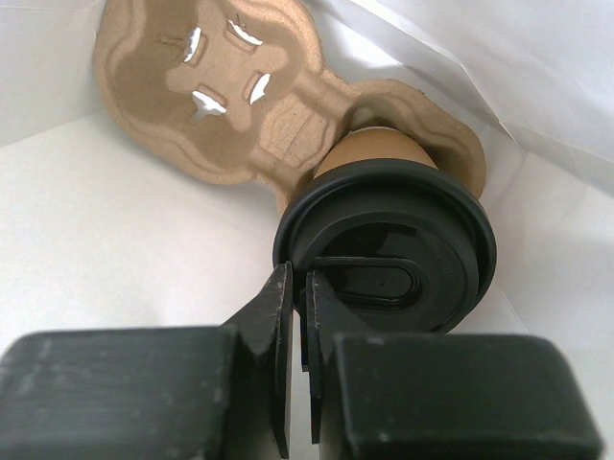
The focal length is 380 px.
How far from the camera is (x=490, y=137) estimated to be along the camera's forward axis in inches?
9.49

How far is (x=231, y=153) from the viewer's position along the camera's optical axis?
0.826ft

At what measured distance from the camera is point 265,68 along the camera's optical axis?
0.225 meters

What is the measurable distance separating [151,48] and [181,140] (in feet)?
0.186

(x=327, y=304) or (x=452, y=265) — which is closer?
(x=327, y=304)

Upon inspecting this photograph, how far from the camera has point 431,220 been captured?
0.432 ft

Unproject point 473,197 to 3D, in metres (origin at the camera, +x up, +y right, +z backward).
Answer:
(0.012, 0.063, -0.142)

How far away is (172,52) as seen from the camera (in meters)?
0.225

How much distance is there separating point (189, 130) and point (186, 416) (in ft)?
0.781

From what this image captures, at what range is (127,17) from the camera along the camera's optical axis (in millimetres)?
215

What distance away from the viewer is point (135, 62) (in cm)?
22.7

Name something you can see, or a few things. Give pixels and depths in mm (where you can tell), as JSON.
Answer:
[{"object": "cup", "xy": [374, 148]}, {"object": "carrier", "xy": [158, 106], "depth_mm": 240}]

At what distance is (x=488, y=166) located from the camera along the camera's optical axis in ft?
0.820

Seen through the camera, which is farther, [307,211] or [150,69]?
[150,69]

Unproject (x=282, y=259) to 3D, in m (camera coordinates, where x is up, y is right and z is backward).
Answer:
(-0.012, -0.011, -0.155)

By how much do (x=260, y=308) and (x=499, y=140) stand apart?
0.699ft

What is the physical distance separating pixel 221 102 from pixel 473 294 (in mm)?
184

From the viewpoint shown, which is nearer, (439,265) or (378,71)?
(439,265)
